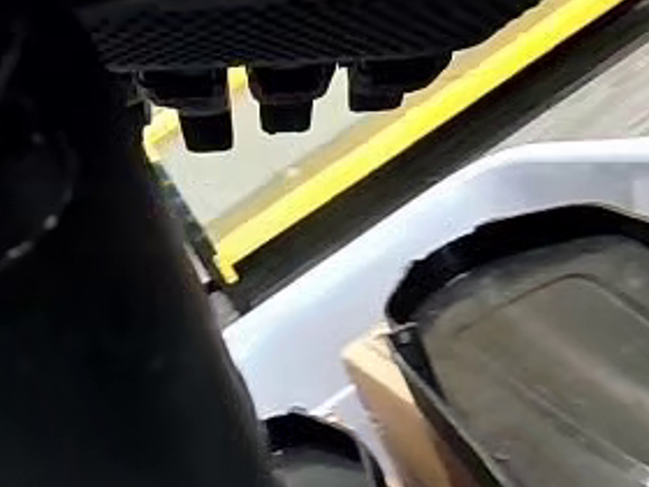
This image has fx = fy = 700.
[request] In terms of distance from the camera, does the spot at pixel (107, 49) exceed the spot at pixel (381, 230)? Reply YES or NO.
[reply] NO
[request] The spot at pixel (140, 17): more than 100 mm from the lens or not? Reply YES or NO.
[reply] NO
[request] How far back from the lens is the spot at pixel (130, 126), in mm? Leave out the unit.
[reply] 61
[request] Is the spot at pixel (98, 425) at less than 47 mm from the camera? Reply YES or NO.
[reply] NO
[request] Depth ordering question: the spot at pixel (339, 263) in front of the spot at pixel (186, 448) relative to the camera? Reply YES or NO.
[reply] NO
[request] Please estimate how far the spot at pixel (98, 425) lies from the spot at pixel (381, 230). I need it in mm. Leave out the unit.
[reply] 374
